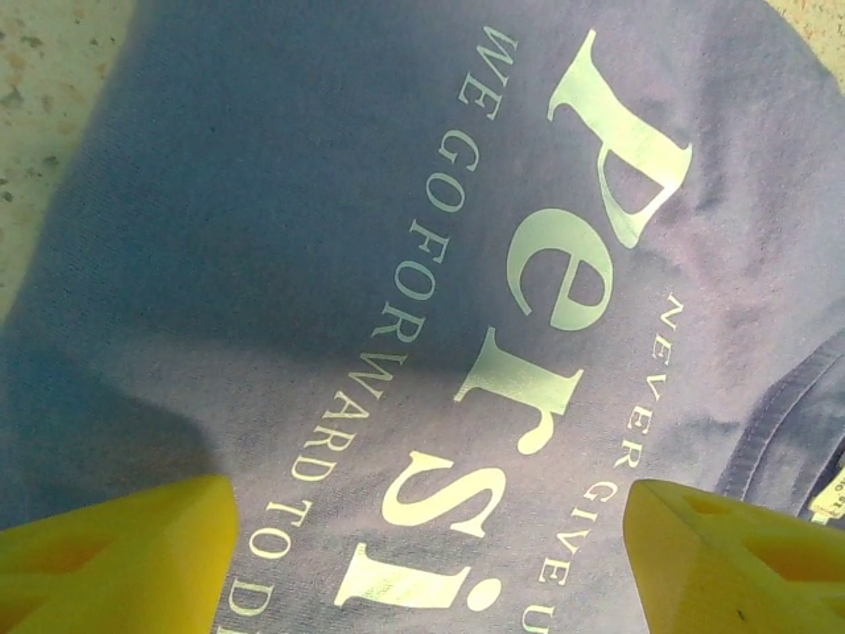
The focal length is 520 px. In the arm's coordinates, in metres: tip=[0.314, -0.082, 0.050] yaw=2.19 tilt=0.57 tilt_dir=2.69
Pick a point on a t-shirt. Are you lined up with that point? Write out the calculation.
T-shirt: pixel (439, 271)
Going straight down, the gripper lands at: (383, 458)
Offset right in the image ≈ 0.011 m
Offset up in the image ≈ 0.040 m
Image right, in the arm's axes = (cos(yaw), sin(yaw)) = (cos(2.19), sin(2.19)) = (-0.580, 0.814)
Image up, in the arm's axes = (-sin(yaw), cos(yaw)) = (-0.814, -0.580)
Move = offset right · image right + offset up · image up = 0.011 · (-0.580, 0.814) + 0.040 · (-0.814, -0.580) = (-0.039, -0.014) m
Goal = tip + move = (0.314, -0.082) + (-0.039, -0.014) = (0.275, -0.096) m
Length of the move = √((-0.039)² + (-0.014)²) = 0.041 m
Lined up (within 0.02 m)? 0.041 ≥ 0.02, so no
